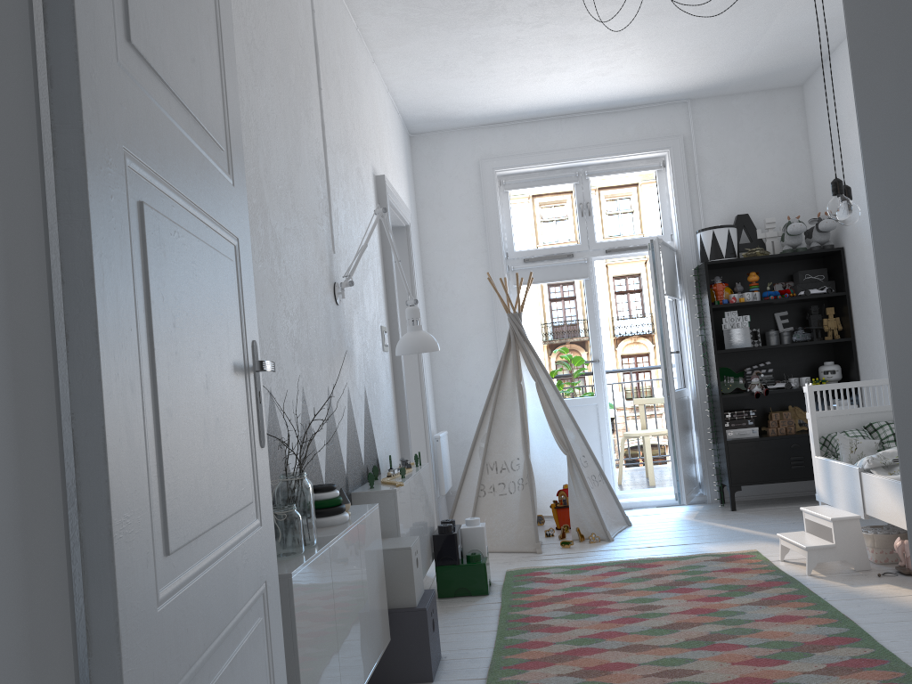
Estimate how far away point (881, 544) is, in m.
3.633
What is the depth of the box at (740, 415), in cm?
545.1
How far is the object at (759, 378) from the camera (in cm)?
552.1
